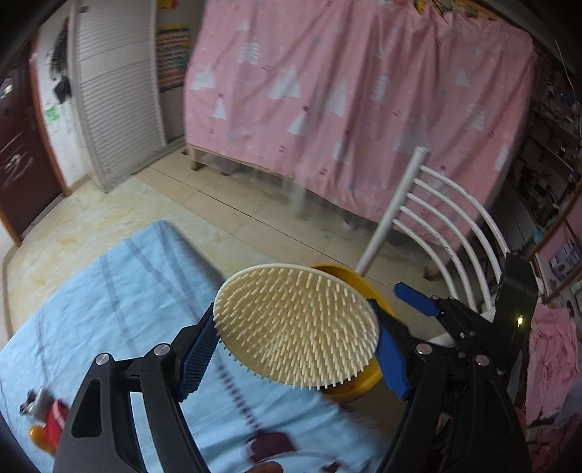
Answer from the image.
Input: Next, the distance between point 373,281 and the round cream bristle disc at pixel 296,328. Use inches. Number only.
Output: 45.4
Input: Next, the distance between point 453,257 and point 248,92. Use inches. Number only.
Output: 50.8
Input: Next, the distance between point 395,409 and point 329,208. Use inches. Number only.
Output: 42.8
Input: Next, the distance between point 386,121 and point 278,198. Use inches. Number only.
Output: 33.9
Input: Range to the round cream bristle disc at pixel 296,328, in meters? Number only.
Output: 0.099
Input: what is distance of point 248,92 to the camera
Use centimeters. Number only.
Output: 105.4
